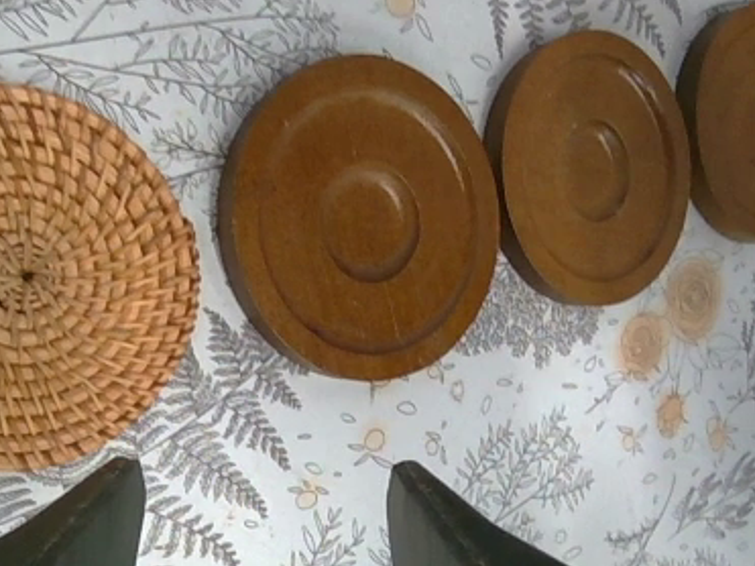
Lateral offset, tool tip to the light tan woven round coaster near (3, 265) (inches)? left 2.9
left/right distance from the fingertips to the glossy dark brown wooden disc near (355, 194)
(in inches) right 1.1
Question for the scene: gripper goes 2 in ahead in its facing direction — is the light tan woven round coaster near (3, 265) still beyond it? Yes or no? yes
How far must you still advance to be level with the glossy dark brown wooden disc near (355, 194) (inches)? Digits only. 5.4
